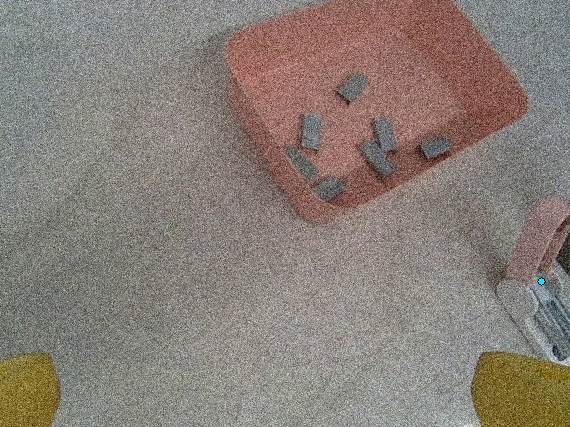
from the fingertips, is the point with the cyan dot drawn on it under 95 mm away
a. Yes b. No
b. No
